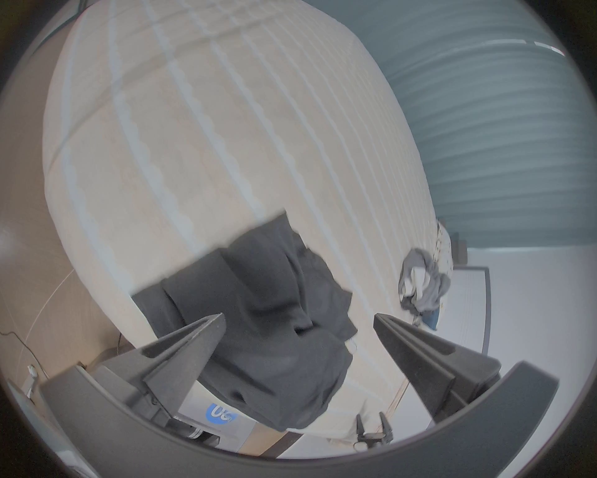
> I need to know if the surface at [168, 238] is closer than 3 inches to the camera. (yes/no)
no
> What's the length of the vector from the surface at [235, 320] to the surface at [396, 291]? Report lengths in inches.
around 18.6 inches
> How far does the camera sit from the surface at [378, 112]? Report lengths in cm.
around 44.2 centimeters
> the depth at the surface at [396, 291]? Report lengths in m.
around 0.435 meters
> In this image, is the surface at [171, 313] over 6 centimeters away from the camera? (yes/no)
yes
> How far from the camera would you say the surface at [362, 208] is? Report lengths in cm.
around 31.3 centimeters
